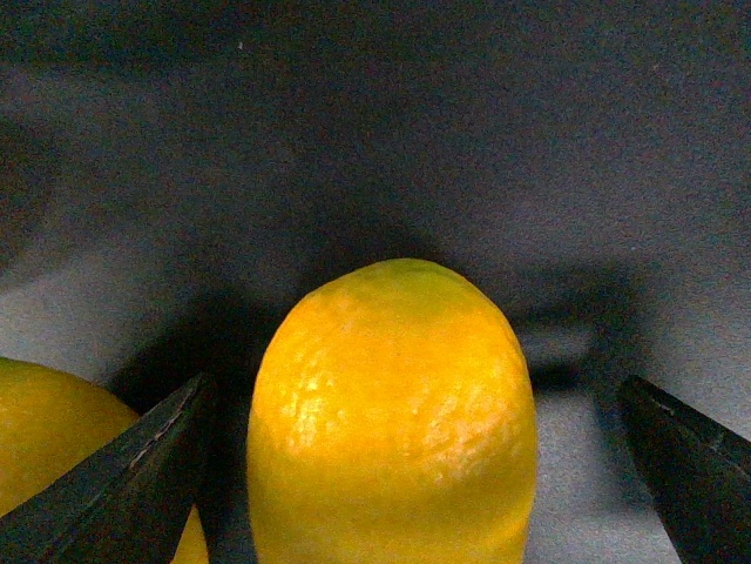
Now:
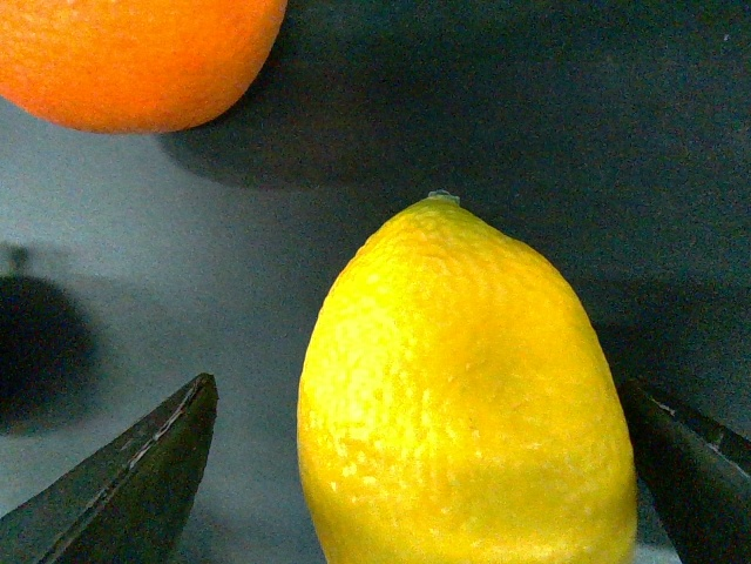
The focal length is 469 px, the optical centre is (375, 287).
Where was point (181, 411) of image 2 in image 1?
on the gripper
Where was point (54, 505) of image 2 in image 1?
on the gripper
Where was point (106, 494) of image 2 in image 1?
on the gripper
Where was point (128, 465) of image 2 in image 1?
on the gripper
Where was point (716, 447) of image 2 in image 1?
on the gripper
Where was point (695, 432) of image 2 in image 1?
on the gripper
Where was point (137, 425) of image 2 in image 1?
on the gripper
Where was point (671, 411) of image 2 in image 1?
on the gripper
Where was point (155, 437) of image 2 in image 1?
on the gripper
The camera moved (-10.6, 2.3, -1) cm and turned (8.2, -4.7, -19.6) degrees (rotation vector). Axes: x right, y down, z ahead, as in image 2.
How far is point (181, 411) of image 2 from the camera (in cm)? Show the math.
Match in image 1: it moves with the camera, so can't triangulate
Depth ≈ 8.3 cm
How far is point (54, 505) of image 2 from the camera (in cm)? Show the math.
Match in image 1: it moves with the camera, so can't triangulate
Depth ≈ 6.3 cm
